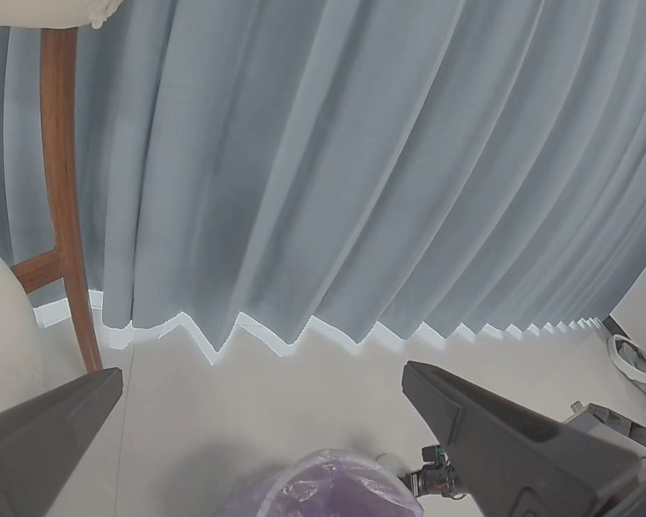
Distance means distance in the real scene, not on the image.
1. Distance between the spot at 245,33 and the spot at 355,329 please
That's roughly 75.0 cm.
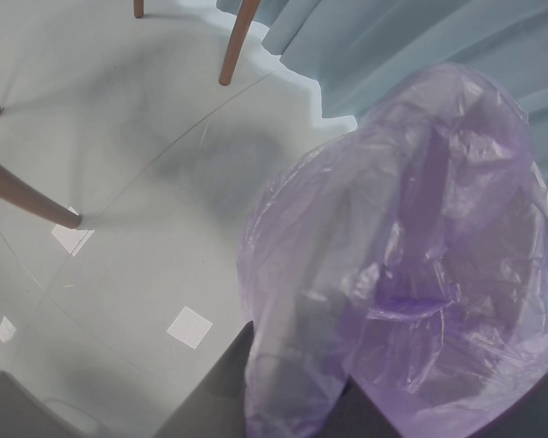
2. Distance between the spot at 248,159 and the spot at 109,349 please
That's roughly 44.3 cm.
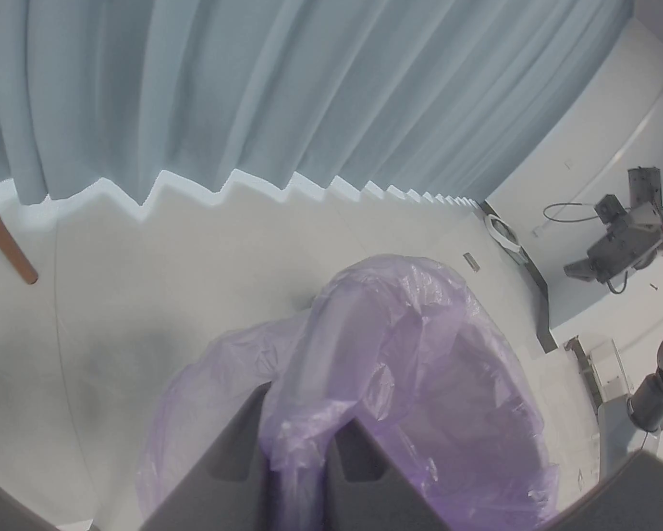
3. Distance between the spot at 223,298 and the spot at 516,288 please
That's roughly 188.0 cm.
